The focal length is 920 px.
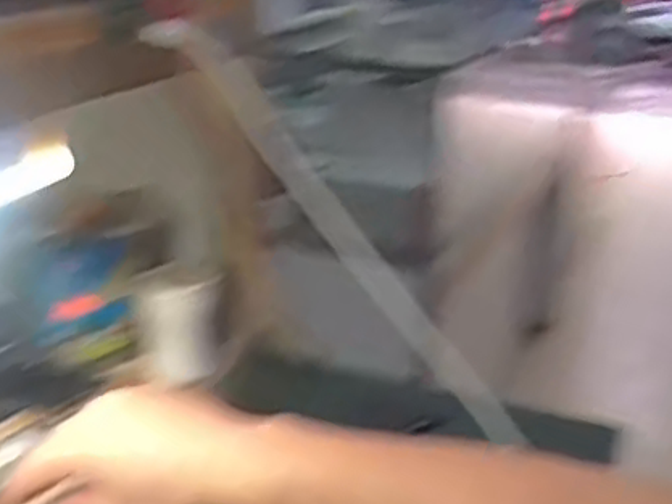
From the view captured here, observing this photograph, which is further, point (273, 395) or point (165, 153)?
point (273, 395)

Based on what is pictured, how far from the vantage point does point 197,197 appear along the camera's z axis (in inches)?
26.67

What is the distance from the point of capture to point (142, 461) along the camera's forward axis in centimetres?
47.1

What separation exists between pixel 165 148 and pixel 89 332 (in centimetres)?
15.4

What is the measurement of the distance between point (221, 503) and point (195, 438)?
3.6 cm

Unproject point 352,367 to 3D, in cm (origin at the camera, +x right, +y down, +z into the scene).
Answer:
(1.3, 9.3, 73.8)

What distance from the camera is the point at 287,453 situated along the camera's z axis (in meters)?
0.456

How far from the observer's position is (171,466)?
0.469 metres

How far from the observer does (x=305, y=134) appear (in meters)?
1.604

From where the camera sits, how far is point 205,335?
0.716 metres

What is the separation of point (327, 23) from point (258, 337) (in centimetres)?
94.2

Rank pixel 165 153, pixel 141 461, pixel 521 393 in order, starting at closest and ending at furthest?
pixel 141 461 → pixel 165 153 → pixel 521 393

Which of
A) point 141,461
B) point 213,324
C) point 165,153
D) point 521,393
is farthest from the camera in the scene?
point 521,393

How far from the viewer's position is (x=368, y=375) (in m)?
0.738

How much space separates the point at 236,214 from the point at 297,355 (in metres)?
0.145

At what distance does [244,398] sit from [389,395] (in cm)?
12.5

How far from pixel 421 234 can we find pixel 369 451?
105.1 cm

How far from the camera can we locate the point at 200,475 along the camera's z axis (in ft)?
1.537

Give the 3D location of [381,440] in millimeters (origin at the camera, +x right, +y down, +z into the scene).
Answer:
(22, 93, 452)

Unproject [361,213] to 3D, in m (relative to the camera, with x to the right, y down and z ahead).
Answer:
(0.039, -0.059, 1.396)

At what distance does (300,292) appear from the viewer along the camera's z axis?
0.700m

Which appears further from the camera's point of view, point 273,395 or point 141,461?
point 273,395

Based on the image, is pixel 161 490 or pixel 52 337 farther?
pixel 52 337
